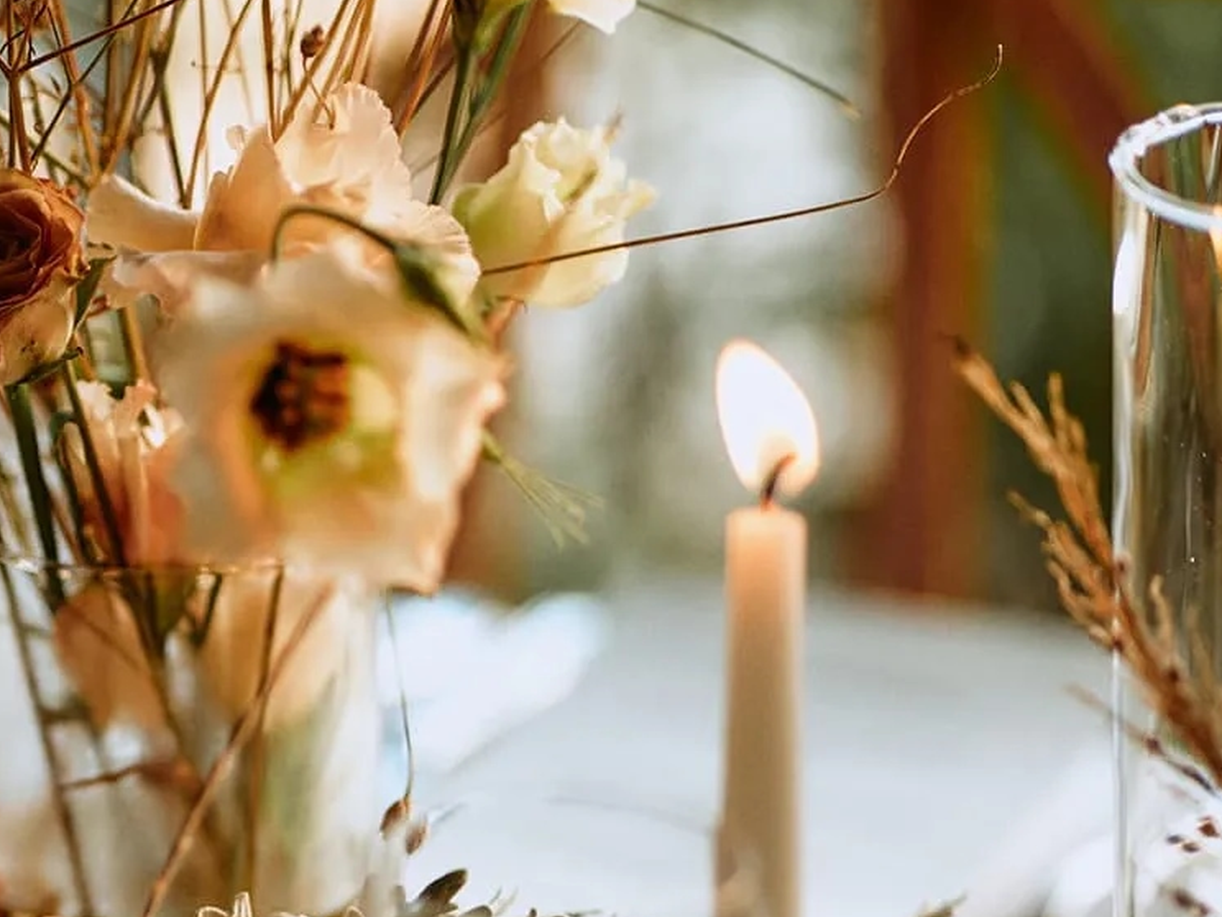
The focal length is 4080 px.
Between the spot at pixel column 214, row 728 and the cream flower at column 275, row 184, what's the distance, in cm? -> ~14.7 cm
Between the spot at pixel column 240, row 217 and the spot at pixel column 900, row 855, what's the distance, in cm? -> ~44.2 cm
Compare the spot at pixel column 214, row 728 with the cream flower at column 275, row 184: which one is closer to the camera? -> Looks like the cream flower at column 275, row 184.
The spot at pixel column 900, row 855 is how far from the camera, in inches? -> The depth is 41.5 in.
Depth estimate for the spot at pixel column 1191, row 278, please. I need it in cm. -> 65.9 cm from the camera.
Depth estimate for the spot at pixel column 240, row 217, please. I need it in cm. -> 66.9 cm.
